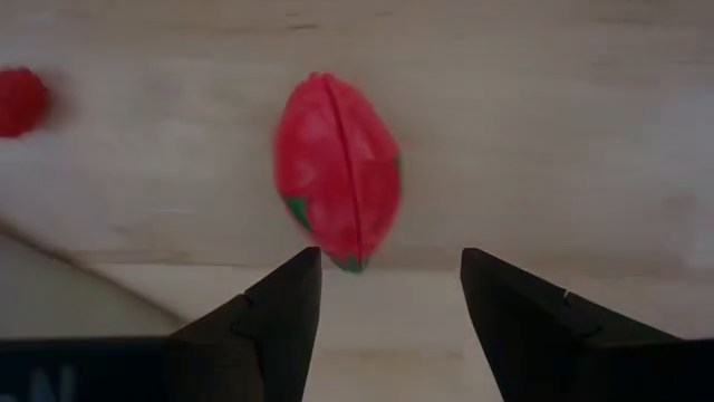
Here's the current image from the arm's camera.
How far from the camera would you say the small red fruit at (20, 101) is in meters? I'd estimate 0.138 m.
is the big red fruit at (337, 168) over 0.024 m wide yes
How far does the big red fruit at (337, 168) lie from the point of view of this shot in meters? Its depth is about 0.119 m.
